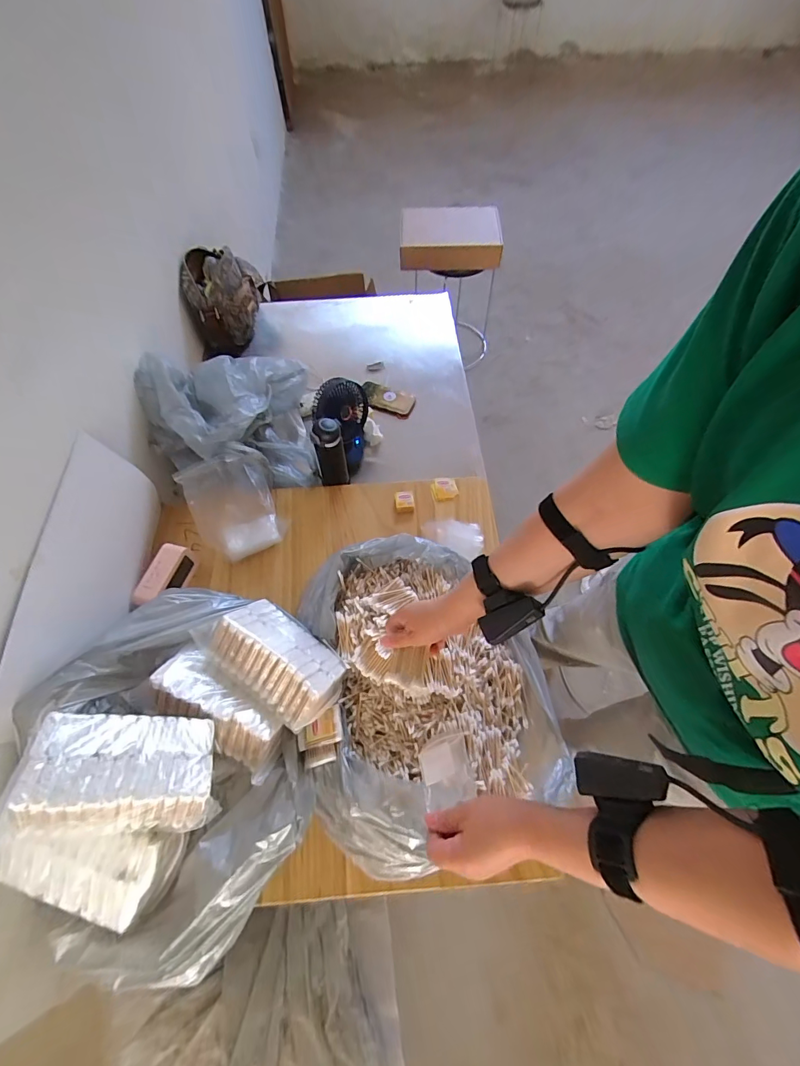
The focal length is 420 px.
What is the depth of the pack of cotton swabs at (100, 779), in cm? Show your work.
Opposite edges: (9, 781), (212, 782)
Real span ≈ 26.1 cm
Span in pixels = √((212 − 9)² + (782 − 781)²) = 203 px
Distance from the camera = focal length × real span / span in pixels = 420 × 26.1 / 203 = 54.0 cm
